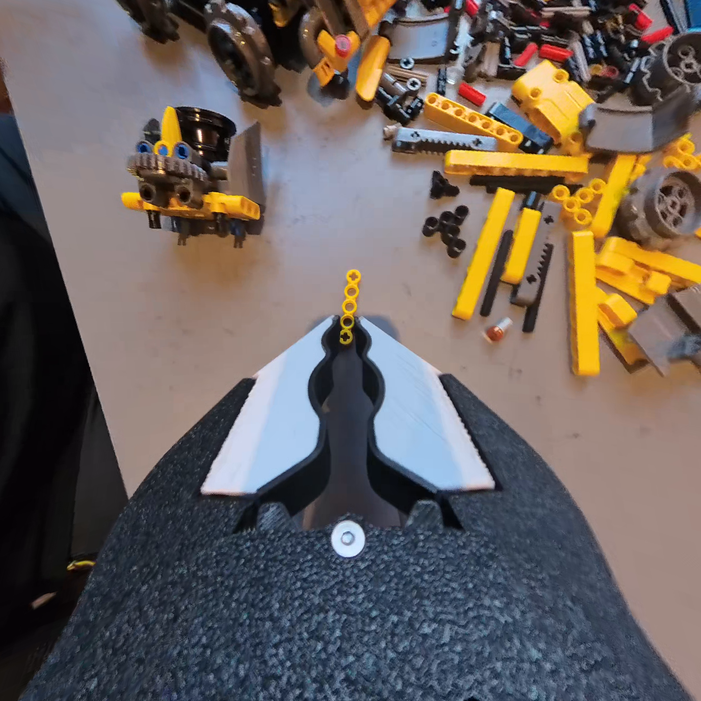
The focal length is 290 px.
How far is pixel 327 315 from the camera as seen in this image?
156mm

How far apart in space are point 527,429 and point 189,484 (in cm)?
14.5

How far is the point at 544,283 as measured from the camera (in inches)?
5.75

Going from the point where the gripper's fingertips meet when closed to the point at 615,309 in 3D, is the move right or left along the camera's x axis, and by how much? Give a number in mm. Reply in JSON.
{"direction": "right", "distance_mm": 127}

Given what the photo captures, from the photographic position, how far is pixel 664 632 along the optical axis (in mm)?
129

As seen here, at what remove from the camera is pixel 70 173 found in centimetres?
17.4

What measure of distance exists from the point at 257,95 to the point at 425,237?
0.407 ft

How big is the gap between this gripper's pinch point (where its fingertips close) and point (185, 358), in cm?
9.0

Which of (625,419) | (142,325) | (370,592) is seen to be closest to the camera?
(370,592)

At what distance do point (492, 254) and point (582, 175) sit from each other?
0.208 ft

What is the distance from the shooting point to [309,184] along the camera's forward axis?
0.165 metres

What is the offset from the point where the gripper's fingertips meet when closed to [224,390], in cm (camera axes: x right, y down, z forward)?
(-6.6, 3.5, 0.2)

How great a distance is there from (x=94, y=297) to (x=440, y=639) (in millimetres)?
211

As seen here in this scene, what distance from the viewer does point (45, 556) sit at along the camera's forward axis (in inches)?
8.70

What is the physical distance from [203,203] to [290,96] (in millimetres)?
96

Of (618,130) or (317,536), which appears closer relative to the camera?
(317,536)

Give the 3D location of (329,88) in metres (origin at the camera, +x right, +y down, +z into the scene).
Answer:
(-0.012, -0.152, 0.170)

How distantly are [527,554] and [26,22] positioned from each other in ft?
1.212

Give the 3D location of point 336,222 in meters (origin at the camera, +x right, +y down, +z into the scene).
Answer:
(-0.008, -0.070, 0.162)

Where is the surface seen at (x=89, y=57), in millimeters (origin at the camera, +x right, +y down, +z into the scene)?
(-162, -182, 183)

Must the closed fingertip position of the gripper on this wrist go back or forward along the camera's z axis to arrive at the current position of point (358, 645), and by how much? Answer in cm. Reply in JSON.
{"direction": "back", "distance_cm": 11.2}

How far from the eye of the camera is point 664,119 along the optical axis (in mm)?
141

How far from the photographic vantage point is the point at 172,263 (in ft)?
0.539

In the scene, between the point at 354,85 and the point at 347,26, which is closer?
the point at 347,26

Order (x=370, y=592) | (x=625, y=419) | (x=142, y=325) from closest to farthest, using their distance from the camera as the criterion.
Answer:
(x=370, y=592) → (x=625, y=419) → (x=142, y=325)

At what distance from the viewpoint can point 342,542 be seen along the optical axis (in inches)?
2.13

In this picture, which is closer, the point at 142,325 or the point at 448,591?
the point at 448,591
